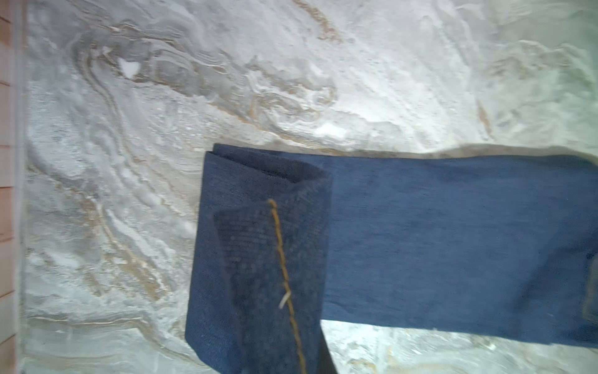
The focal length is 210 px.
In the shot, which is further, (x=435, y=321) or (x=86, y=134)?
(x=435, y=321)

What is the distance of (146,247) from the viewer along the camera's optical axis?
24.9cm

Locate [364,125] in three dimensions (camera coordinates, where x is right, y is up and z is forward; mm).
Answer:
(84, 74, 246)

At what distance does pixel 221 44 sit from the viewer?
8.91 inches

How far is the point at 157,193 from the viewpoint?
24.2 centimetres

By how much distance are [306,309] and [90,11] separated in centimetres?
33.2

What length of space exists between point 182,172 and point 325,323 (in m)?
0.251

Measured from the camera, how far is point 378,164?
0.247 m

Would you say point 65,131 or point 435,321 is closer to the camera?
point 65,131

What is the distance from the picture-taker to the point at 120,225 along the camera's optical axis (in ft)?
0.799

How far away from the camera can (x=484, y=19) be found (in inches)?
9.42

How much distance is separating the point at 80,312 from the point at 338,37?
42.9 centimetres

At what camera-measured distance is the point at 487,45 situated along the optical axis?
243mm

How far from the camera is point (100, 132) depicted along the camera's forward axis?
230 millimetres

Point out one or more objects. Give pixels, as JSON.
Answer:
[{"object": "hem", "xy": [278, 246]}]

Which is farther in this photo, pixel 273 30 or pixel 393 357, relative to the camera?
pixel 393 357

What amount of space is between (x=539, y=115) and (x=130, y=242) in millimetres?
515

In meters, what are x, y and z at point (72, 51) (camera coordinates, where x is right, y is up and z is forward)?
(-0.230, 0.139, 0.219)
